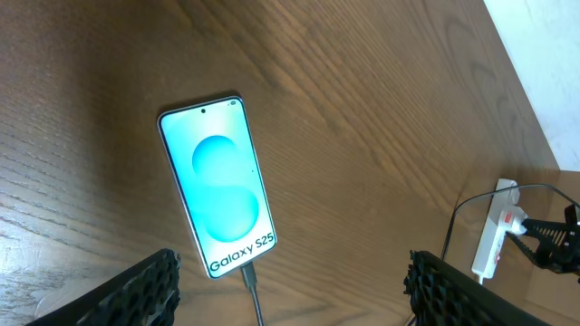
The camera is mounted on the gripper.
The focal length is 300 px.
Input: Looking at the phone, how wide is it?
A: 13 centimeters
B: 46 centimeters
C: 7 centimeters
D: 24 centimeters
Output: C
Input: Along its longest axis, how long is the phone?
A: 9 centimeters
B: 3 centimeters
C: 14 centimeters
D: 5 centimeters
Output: C
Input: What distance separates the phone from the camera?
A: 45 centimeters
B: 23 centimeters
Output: B
